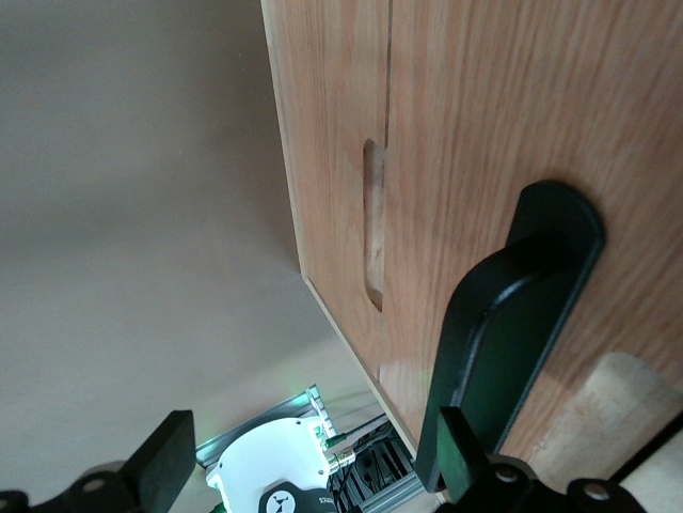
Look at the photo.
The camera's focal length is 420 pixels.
To line the gripper up with the top drawer at [480, 128], it needs to move 58 millimeters to the right.
The camera is separated from the top drawer at [480, 128] by 140 millimeters.
In the gripper's frame, the top drawer at [480, 128] sits relative to its pointing line, up or down, at 100 millimeters up.
